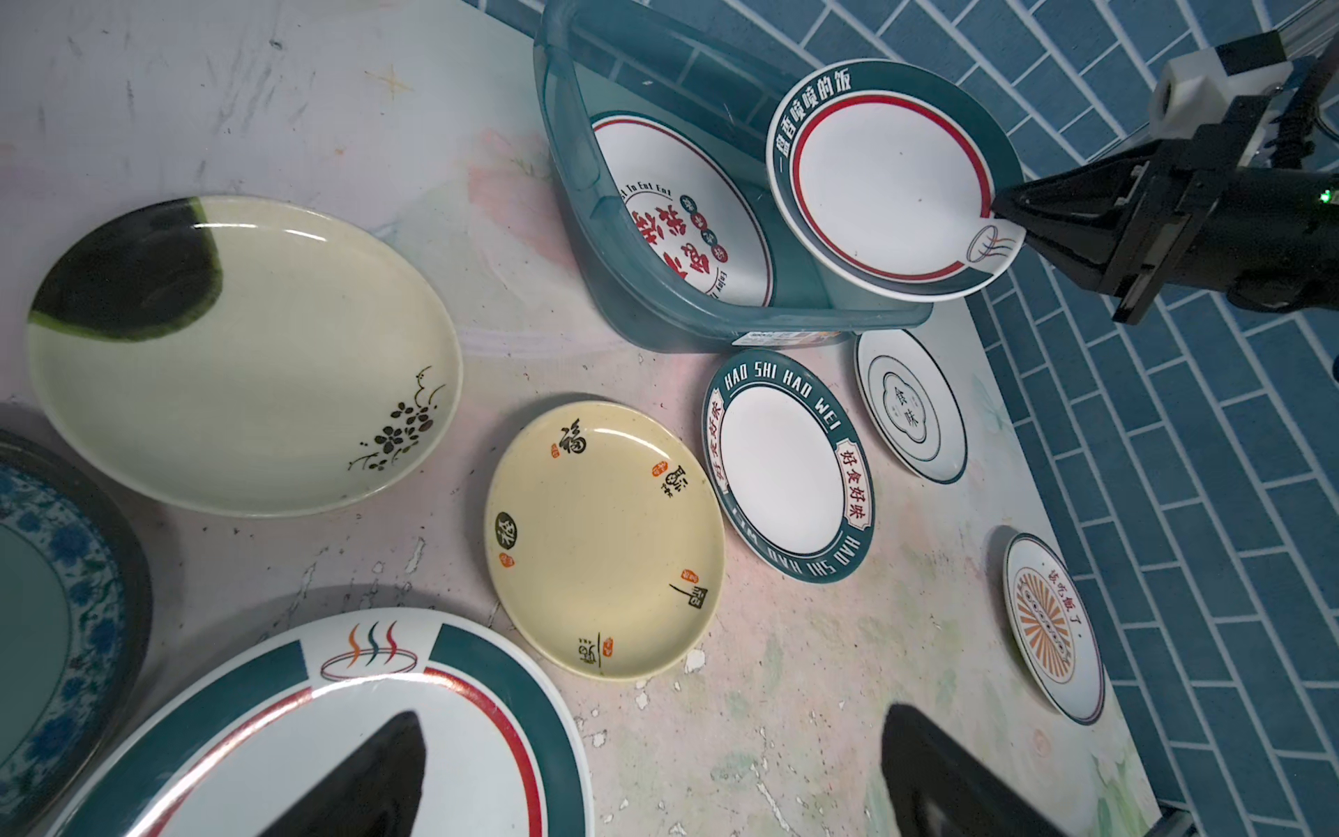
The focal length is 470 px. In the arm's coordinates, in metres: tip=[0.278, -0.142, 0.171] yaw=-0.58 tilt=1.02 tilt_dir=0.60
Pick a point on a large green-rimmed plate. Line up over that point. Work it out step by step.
Large green-rimmed plate: pixel (347, 725)
Spot straight below the gripper: (479, 697)
Offset right in the image ≈ -0.050 m
Offset up in the image ≈ -0.009 m
Image right, in the arm's axes = (cos(yaw), sin(yaw)) = (cos(-0.58), sin(-0.58)) = (0.836, -0.548)
Image up, in the arm's axes = (-sin(yaw), cos(yaw)) = (0.548, 0.836)
Move = offset right · image right + offset up · image up = -0.050 · (0.836, -0.548) + (-0.009) · (0.548, 0.836) = (-0.047, 0.020) m
Target = tip + move = (0.278, -0.142) + (-0.047, 0.020) = (0.231, -0.122) m
Distance to move = √((-0.047)² + 0.020²) = 0.051 m
Lined up already (within 0.02 m)? 0.051 ≥ 0.02, so no
